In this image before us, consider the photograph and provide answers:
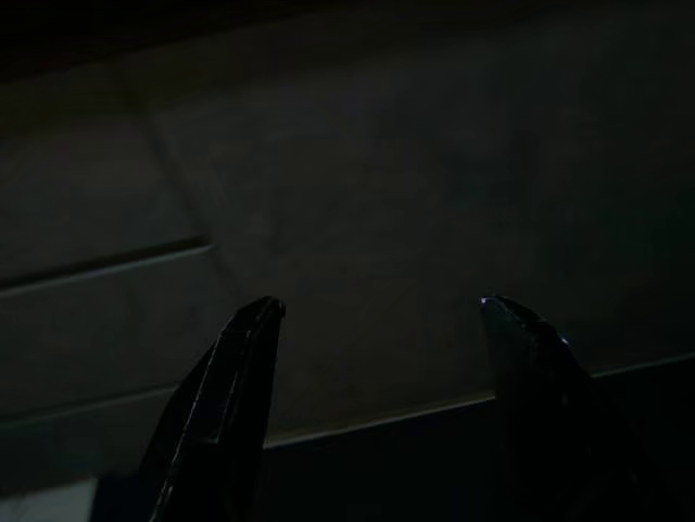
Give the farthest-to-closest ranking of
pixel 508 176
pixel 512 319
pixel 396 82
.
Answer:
pixel 508 176, pixel 396 82, pixel 512 319

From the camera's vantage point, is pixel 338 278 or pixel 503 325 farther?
pixel 338 278

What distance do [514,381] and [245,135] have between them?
0.30 meters

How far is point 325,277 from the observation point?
47.2cm

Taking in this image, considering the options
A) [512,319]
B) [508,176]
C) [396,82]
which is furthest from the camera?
[508,176]

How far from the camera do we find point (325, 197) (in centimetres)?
39.9

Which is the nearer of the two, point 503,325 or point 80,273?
point 503,325

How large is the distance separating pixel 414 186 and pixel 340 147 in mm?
86

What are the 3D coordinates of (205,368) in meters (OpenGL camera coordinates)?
(-0.027, -0.021, -0.080)

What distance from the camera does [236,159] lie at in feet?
1.17

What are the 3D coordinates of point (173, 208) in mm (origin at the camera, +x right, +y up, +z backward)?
(-153, 39, -375)

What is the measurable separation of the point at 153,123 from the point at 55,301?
0.724 feet

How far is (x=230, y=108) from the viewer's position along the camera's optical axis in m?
0.33

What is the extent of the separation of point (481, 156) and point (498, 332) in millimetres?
339

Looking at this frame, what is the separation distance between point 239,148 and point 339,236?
13.3 centimetres

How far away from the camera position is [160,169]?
34.8cm

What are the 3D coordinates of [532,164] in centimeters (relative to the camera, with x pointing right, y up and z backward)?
(17.6, 8.7, -43.2)

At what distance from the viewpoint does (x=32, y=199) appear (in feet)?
1.12

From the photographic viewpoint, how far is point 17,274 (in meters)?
0.39

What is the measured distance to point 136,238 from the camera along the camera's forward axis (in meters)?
0.39

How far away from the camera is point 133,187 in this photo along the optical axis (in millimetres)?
354

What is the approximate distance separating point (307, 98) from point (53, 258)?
26.4cm
